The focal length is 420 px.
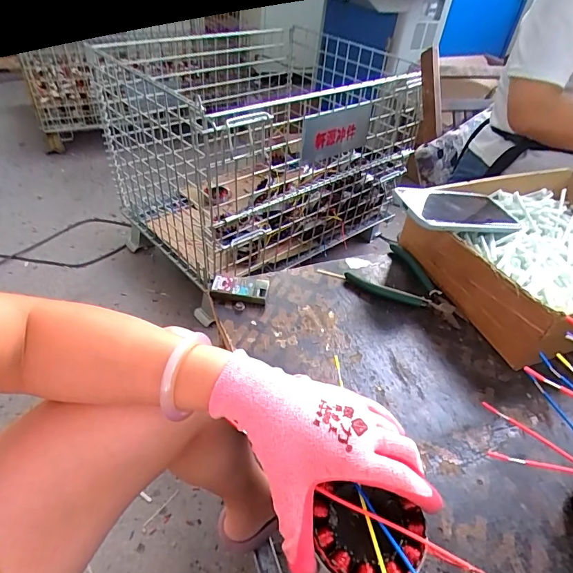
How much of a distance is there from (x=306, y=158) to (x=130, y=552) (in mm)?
969

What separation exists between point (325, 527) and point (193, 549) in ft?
2.094

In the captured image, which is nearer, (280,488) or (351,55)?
(280,488)

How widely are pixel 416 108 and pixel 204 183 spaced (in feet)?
2.283

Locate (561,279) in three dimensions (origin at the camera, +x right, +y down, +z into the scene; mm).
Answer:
(327, -9, 494)

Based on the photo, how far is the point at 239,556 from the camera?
31.32 inches

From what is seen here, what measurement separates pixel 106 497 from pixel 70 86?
6.937 ft

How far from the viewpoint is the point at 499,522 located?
34.1 cm

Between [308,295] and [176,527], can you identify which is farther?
[176,527]

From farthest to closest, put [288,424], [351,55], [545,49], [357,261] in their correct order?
[351,55], [545,49], [357,261], [288,424]

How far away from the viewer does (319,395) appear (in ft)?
1.018

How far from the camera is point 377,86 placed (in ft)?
3.739

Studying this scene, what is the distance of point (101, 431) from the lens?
0.339 metres

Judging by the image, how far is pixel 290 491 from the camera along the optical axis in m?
0.286

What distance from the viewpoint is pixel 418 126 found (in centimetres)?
131.1

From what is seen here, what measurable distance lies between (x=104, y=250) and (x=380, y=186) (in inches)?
38.18

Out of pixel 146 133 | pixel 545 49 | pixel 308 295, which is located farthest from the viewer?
pixel 146 133

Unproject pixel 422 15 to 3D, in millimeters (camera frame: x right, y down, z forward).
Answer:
(519, -1036, 1590)

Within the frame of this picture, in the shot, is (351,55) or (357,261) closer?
(357,261)

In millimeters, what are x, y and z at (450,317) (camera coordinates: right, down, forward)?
(198, 38, 502)

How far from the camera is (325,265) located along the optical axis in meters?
0.561

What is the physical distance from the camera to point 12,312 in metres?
0.319

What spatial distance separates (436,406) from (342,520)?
15.3cm
